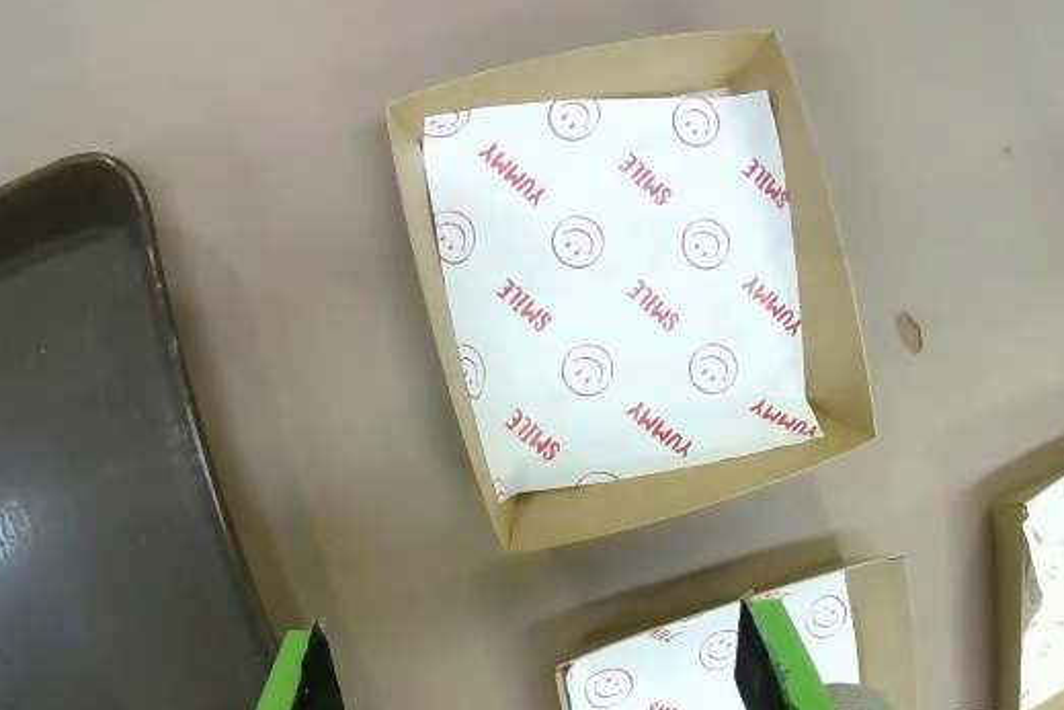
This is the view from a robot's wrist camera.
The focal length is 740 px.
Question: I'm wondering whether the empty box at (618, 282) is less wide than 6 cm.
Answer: no

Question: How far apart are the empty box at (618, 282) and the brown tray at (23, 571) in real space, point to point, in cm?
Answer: 25.4 cm

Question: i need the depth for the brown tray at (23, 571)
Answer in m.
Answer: 0.236 m

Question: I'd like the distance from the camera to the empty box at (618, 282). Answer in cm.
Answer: 25.6 cm

